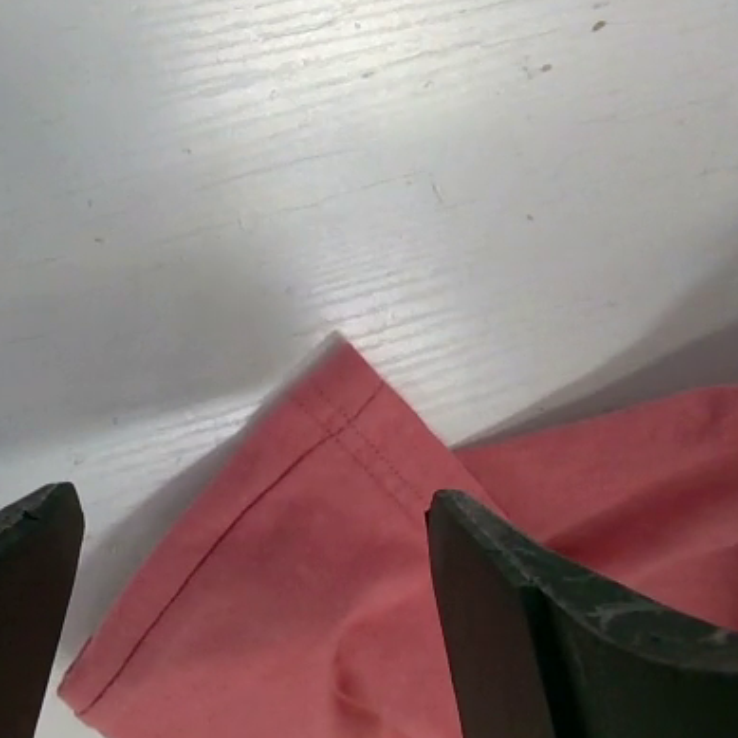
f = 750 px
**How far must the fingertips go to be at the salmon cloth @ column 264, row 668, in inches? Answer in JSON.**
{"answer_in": 3.0}

